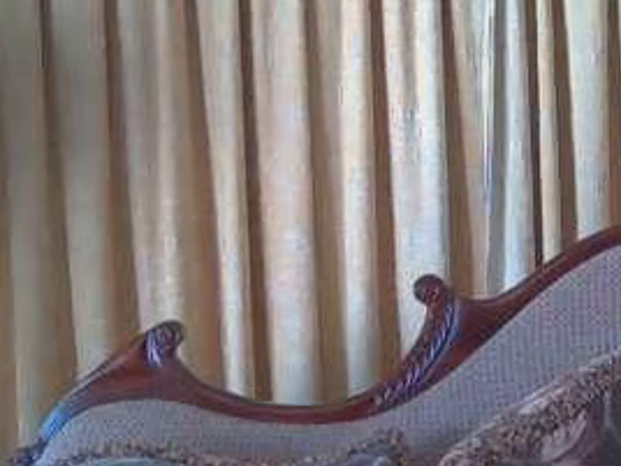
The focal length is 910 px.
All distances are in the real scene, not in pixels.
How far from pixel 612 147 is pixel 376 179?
0.633 m

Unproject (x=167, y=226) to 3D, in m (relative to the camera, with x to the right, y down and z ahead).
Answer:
(-0.369, -0.012, 2.509)

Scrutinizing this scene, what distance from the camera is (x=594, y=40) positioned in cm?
235.7

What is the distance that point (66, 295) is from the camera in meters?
2.575

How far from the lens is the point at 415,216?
2.379 metres

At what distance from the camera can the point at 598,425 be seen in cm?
152.4

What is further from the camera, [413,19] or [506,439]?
[413,19]

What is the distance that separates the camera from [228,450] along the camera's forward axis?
1.798 m

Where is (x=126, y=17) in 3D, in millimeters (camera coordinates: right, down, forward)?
(-469, -556, 2543)

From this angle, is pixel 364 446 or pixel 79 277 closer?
pixel 364 446

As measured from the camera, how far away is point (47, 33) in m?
2.573

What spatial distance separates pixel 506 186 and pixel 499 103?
0.709ft

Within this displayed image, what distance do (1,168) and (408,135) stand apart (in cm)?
109.3

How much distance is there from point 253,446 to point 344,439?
0.179m

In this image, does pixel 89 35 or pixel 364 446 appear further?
pixel 89 35

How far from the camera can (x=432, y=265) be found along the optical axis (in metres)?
2.349

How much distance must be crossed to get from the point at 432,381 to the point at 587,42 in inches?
41.92

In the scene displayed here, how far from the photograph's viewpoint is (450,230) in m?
2.359

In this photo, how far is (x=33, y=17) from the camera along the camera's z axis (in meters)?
2.578

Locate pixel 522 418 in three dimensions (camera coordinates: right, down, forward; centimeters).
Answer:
(38.3, 33.5, 158.6)

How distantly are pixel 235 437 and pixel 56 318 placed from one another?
36.38 inches
